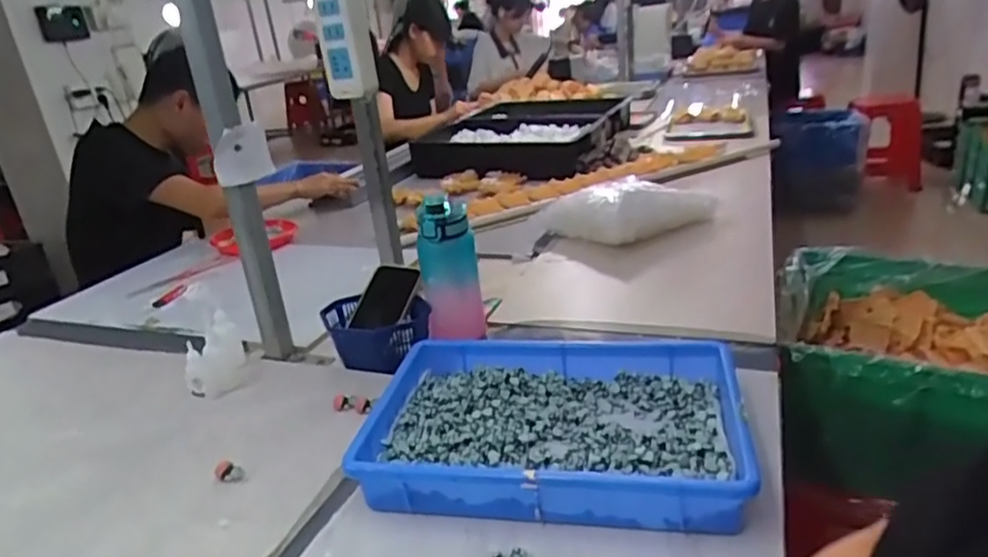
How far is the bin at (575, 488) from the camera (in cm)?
68.0
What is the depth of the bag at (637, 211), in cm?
127.7
